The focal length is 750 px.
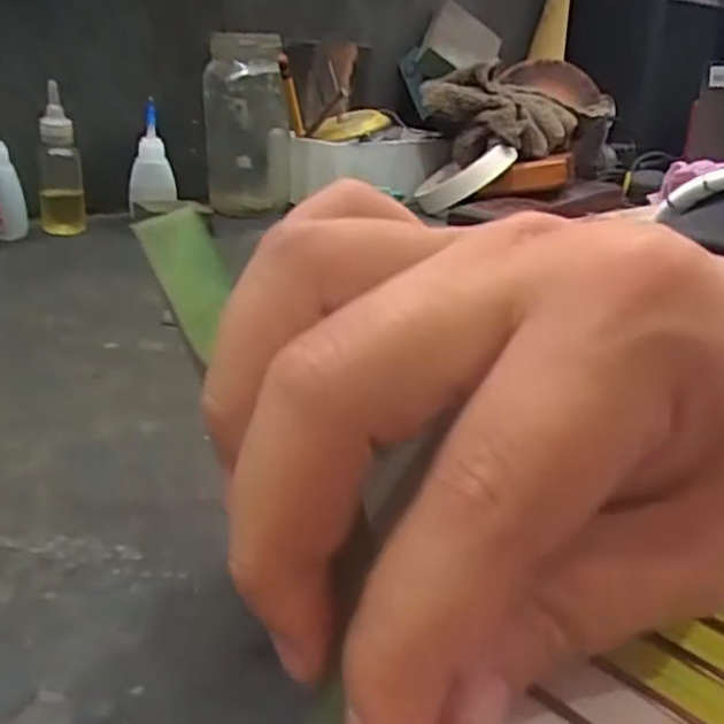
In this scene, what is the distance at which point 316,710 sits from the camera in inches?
4.45

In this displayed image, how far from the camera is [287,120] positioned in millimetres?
622

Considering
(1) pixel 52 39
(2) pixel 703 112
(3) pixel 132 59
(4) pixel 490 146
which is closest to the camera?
(1) pixel 52 39

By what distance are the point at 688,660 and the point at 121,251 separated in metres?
0.46

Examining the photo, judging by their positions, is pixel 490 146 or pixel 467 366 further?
pixel 490 146

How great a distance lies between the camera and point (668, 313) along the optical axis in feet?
0.36

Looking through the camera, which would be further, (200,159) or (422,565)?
(200,159)

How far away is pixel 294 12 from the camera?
65.9cm

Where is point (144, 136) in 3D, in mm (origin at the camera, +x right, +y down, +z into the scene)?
(-161, -167, 558)

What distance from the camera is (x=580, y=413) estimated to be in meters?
0.10

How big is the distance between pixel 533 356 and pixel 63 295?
1.131 feet

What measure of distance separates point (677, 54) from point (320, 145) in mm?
606

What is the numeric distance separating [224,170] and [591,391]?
22.68 inches

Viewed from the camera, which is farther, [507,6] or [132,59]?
[507,6]

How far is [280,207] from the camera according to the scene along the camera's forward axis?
621mm

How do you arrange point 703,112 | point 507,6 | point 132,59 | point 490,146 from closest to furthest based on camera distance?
point 132,59, point 490,146, point 703,112, point 507,6

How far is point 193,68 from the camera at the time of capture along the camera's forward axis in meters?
0.62

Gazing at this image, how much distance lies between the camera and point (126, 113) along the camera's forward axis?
57.7 centimetres

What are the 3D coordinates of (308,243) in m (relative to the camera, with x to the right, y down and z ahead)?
(-0.009, -0.019, 0.122)

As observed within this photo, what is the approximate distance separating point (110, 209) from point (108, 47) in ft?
0.39

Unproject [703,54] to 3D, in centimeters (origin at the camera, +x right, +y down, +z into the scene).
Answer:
(45.4, -40.9, 100.3)

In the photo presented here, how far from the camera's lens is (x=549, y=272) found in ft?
0.38
